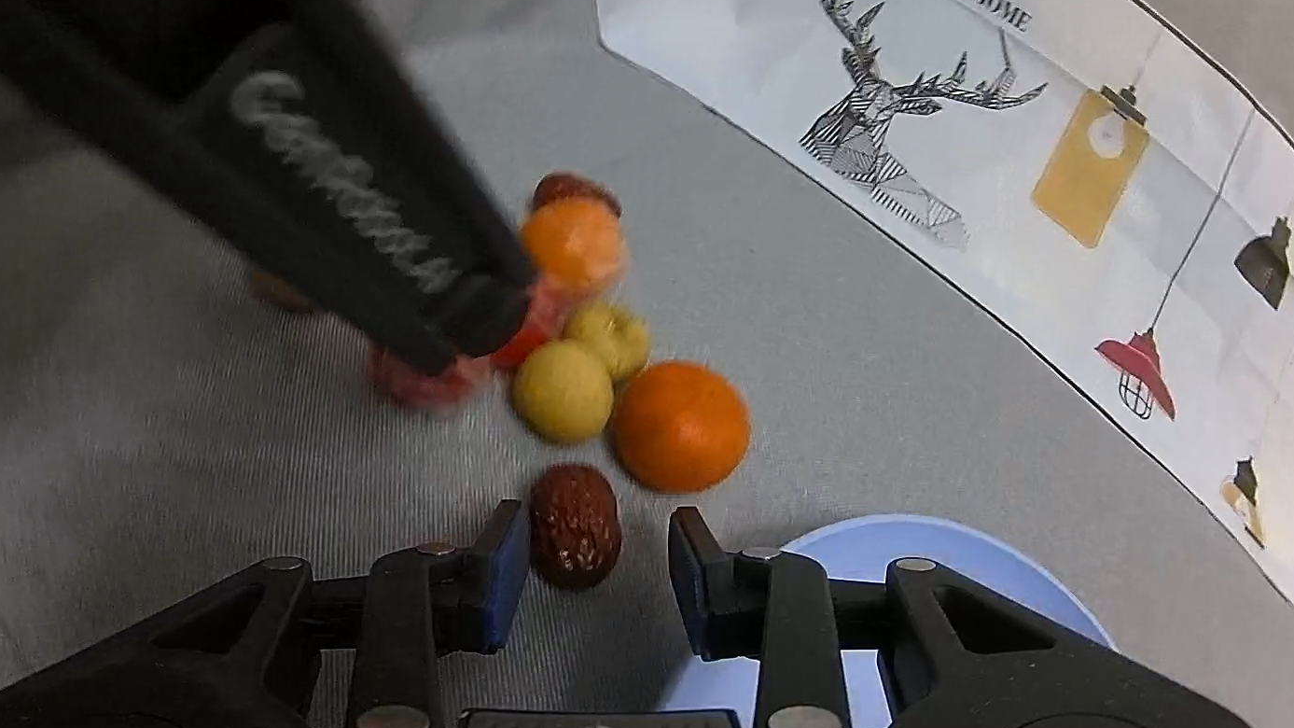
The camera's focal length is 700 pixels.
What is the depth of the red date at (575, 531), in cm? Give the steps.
True span ~ 3.2 cm
Edges: (572, 462), (578, 591)
Span in pixels = sqrt((578 - 572)**2 + (591 - 462)**2) = 129 px
Depth = focal length * true span / span in pixels = 700 * 3.2 / 129 = 17.4 cm
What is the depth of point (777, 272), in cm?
30.1
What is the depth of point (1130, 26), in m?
0.36
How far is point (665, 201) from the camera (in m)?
0.31
